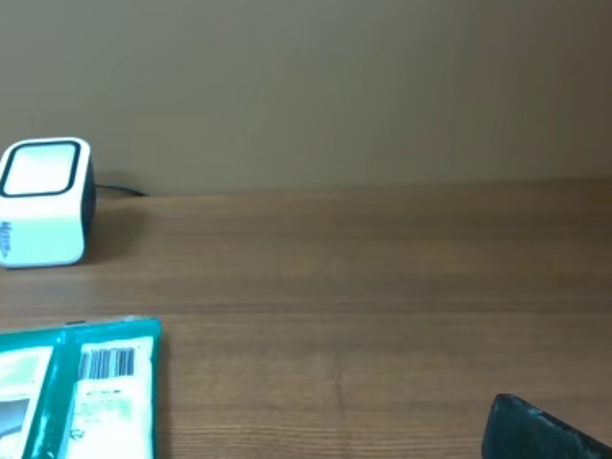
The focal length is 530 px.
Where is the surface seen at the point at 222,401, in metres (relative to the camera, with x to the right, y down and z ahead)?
(-0.054, 0.109, 0.335)

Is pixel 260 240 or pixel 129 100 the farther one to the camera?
pixel 129 100

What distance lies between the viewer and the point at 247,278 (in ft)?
1.51

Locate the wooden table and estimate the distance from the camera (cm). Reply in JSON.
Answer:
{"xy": [399, 309], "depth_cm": 43.0}

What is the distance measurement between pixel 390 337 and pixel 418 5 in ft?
1.15

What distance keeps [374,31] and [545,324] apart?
1.077ft

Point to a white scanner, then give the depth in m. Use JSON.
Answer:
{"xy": [39, 201], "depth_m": 0.449}

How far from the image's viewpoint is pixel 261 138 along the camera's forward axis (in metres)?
0.60

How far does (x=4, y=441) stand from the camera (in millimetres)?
265

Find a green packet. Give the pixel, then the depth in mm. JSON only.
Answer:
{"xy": [75, 433], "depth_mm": 279}

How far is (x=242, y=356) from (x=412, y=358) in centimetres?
11.7

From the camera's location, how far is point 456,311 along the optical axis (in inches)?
16.99

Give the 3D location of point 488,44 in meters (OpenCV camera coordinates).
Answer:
(0.190, -0.195, 0.588)

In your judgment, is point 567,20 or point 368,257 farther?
point 567,20

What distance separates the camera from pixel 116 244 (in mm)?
510

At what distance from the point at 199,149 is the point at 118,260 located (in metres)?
0.18

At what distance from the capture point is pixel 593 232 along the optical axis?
557 mm

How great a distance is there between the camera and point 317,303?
1.426 feet

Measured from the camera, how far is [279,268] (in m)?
0.48
